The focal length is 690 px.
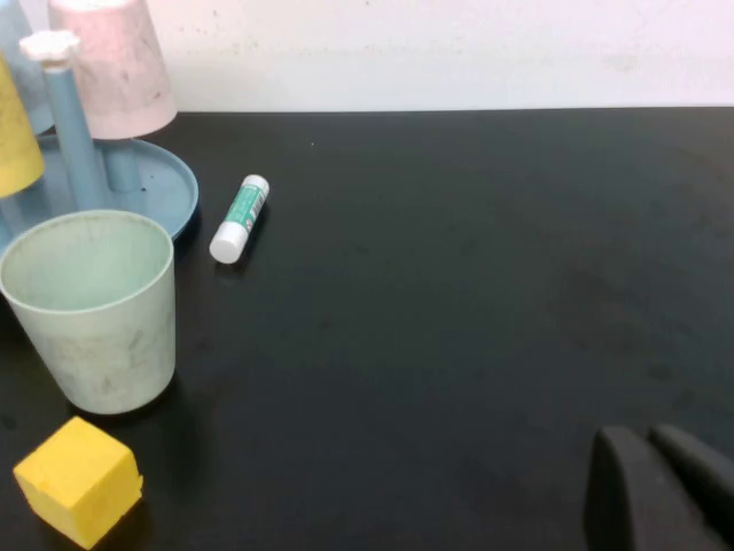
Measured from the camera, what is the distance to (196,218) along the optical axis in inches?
18.85

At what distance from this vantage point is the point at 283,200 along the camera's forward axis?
0.498 metres

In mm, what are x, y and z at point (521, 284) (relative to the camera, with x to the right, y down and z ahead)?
(104, 0, 439)

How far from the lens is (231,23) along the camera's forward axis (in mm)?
586

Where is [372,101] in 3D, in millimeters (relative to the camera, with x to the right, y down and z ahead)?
(13, -168, 638)

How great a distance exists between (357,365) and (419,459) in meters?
0.067

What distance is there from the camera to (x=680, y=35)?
0.619 meters

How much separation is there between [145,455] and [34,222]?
202 mm

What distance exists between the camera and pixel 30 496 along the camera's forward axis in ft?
0.953

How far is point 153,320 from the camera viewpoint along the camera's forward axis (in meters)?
0.318

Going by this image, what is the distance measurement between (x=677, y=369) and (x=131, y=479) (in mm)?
293

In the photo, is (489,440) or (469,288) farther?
(469,288)

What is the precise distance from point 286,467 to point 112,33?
26.0 centimetres

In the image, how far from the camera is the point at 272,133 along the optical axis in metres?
0.568

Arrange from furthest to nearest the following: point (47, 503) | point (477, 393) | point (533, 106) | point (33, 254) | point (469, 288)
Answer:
1. point (533, 106)
2. point (469, 288)
3. point (477, 393)
4. point (33, 254)
5. point (47, 503)

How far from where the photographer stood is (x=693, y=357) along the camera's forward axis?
1.309ft

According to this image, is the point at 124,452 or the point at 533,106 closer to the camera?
the point at 124,452

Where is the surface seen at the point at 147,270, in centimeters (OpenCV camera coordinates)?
(-10.4, -0.7, 34.5)

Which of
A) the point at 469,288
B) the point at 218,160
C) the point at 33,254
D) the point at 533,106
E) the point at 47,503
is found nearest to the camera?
the point at 47,503

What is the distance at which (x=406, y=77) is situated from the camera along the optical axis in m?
0.626

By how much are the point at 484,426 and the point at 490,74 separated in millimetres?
386

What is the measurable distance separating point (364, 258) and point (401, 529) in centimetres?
19.1

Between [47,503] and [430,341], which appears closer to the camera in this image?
[47,503]
